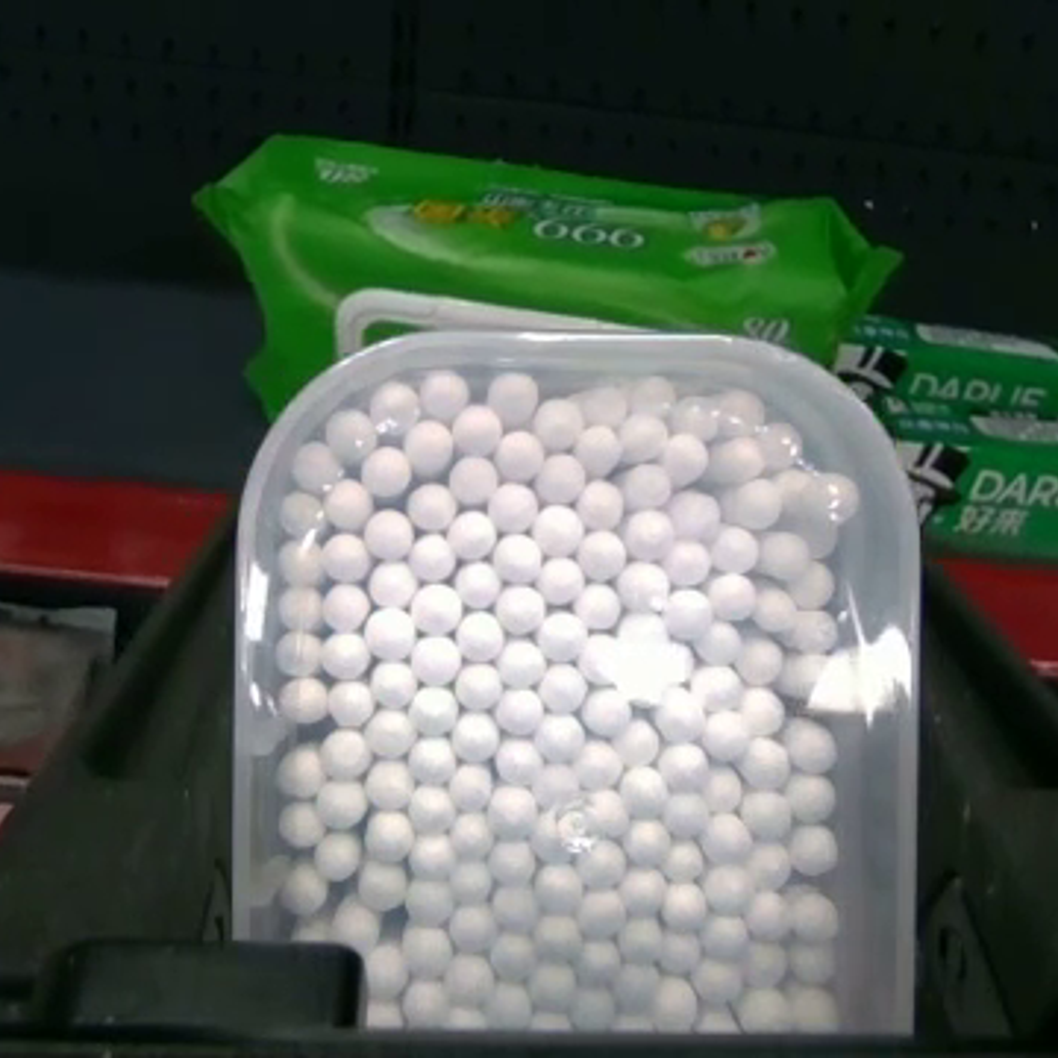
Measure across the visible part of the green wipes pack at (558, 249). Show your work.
Real size ≈ 19.6 cm
Endpoints: (250, 278), (846, 222)
Apparent size = √((846 − 250)² + (278 − 222)²) = 599 px
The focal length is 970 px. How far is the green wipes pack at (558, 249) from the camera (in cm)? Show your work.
Depth = focal length × real size ÷ apparent size = 970 × 19.6 ÷ 599 = 31.7 cm
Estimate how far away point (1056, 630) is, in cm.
38.4
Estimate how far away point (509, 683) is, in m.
0.098
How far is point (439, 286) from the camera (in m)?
0.299
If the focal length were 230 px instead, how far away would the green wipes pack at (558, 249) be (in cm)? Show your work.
Depth = focal length × real size ÷ apparent size = 230 × 19.6 ÷ 599 = 7.5 cm
